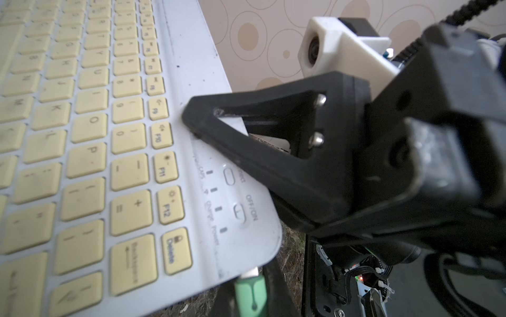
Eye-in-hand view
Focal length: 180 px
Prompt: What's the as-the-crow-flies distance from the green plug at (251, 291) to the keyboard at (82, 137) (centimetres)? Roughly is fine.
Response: Approximately 10 centimetres.

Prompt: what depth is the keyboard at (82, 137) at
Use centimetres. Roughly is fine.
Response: Approximately 8 centimetres.

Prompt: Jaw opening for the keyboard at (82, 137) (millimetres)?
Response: Approximately 16 millimetres.

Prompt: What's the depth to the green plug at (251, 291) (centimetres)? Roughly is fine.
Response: Approximately 6 centimetres.

